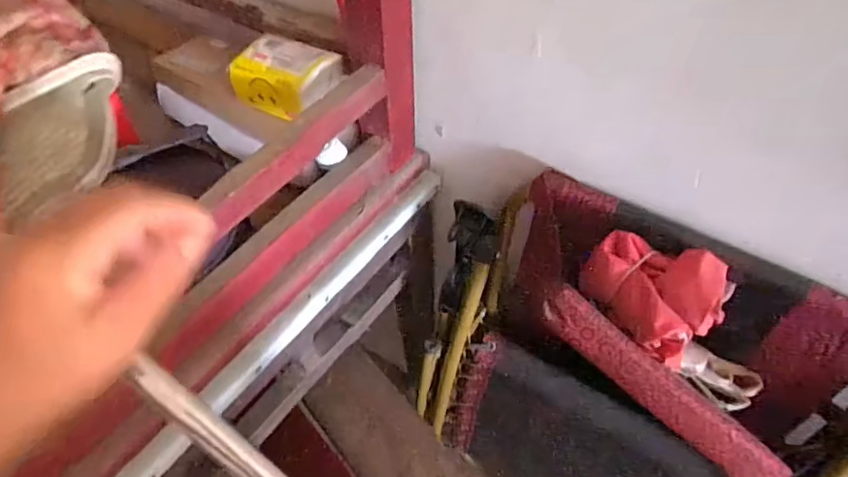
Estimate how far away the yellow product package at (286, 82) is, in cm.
73.2
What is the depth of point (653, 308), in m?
0.60
